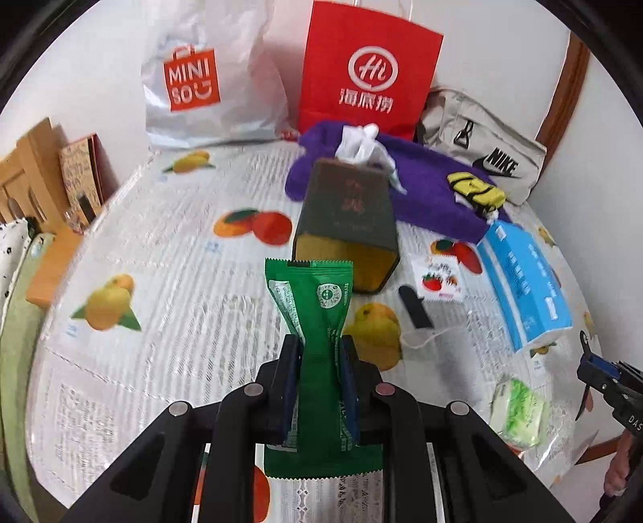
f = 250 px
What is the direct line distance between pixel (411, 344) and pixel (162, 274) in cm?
23.4 cm
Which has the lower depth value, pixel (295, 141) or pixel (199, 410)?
Pixel (199, 410)
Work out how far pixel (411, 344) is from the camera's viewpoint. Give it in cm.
19.6 cm
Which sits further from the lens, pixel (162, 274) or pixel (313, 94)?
Pixel (313, 94)
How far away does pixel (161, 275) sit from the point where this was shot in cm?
19.7 cm
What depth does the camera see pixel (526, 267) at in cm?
20.3 cm
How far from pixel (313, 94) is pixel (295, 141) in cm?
9.4 cm
